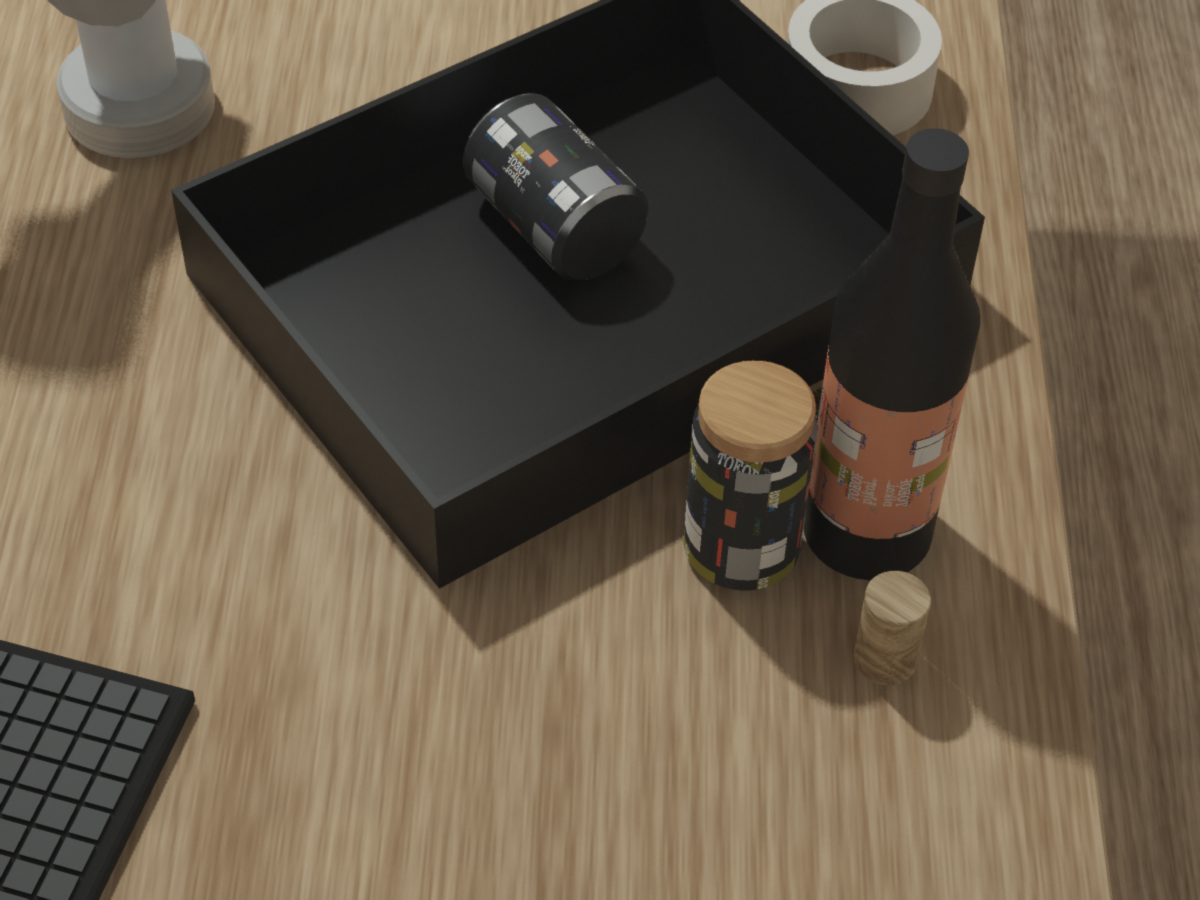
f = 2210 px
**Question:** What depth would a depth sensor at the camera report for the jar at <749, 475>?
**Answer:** 1.18 meters.

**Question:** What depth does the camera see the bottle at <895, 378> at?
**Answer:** 1.14 meters.

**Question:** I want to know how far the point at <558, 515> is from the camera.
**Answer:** 1.29 meters.

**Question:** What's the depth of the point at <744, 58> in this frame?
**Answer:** 1.50 meters.

